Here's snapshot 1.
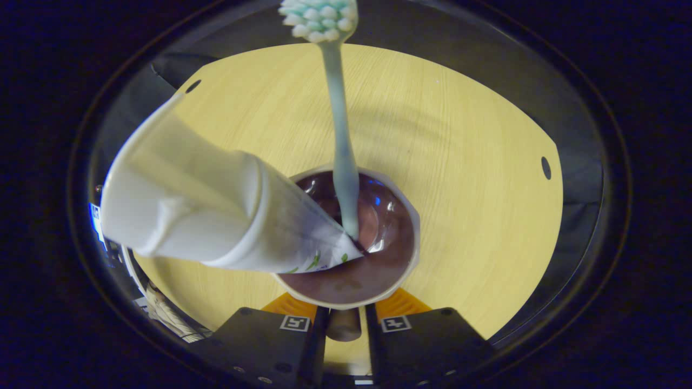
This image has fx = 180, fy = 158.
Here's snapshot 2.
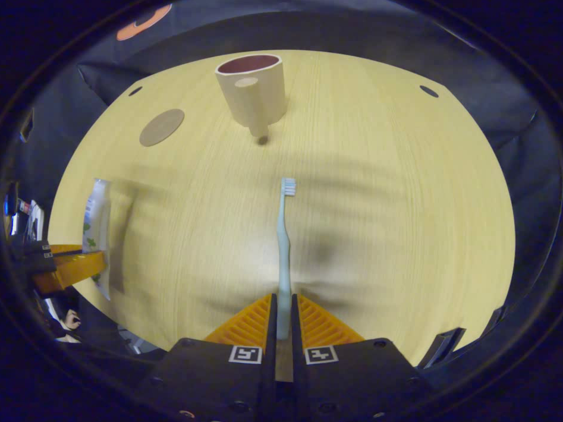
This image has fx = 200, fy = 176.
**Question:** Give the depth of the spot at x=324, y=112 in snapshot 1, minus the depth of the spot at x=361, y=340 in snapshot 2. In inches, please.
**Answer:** 4.4 inches

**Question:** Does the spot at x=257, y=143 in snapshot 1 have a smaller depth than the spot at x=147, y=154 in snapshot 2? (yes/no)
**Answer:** yes

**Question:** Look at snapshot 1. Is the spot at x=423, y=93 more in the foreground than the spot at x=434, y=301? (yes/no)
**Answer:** no

